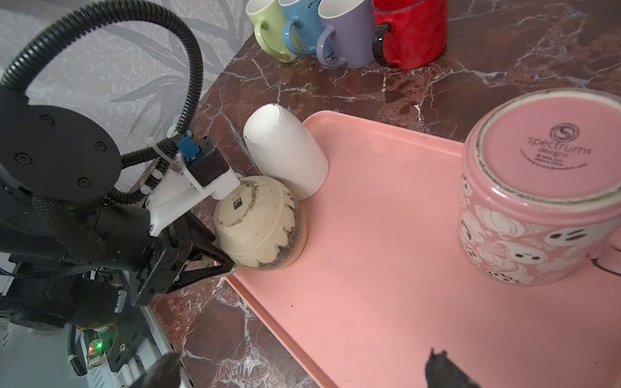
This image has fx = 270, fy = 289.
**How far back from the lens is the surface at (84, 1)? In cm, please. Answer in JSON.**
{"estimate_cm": 52.5}

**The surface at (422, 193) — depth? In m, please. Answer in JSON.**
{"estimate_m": 0.300}

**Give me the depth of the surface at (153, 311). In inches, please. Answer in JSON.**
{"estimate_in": 15.4}

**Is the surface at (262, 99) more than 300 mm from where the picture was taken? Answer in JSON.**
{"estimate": true}

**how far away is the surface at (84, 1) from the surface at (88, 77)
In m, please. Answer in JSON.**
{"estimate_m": 0.126}

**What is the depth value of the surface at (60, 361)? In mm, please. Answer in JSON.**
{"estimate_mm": 422}

